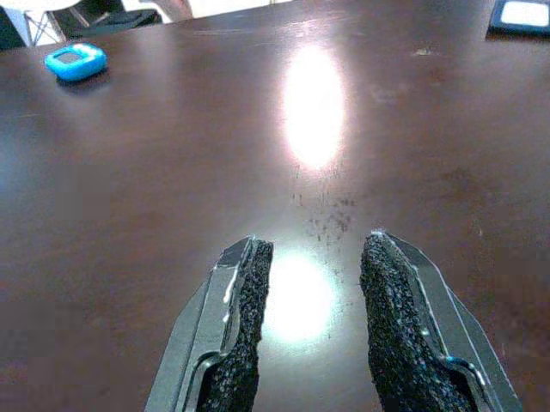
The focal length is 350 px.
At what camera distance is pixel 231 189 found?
261 mm

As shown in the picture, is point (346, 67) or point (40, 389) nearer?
point (40, 389)

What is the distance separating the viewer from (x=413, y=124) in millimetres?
300

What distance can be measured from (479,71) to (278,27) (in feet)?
0.983

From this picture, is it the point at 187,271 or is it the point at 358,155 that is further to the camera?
the point at 358,155

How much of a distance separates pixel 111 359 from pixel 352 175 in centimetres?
19.1

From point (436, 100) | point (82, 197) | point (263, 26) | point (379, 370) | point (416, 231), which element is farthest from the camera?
point (263, 26)

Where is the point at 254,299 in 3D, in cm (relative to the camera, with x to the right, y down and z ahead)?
(-0.6, 2.4, 8.8)

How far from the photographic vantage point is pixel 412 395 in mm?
69

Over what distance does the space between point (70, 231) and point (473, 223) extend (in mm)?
273

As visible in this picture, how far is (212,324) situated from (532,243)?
0.212 m

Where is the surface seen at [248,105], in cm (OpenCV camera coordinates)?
(-3.0, -10.2, 35.8)

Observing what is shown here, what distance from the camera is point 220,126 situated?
1.096ft

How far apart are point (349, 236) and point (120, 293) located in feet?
0.460

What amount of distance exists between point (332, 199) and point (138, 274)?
0.134 meters

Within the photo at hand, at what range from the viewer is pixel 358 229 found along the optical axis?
224mm

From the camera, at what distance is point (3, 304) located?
0.203m

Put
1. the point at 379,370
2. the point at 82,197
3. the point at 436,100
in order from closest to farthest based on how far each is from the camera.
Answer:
1. the point at 379,370
2. the point at 82,197
3. the point at 436,100

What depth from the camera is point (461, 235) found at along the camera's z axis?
0.215 metres

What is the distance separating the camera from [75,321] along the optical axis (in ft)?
0.617

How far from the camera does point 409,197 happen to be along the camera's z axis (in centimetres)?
23.9

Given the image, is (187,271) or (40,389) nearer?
(40,389)

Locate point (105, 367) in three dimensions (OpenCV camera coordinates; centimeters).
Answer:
(-8.2, 7.8, 16.6)
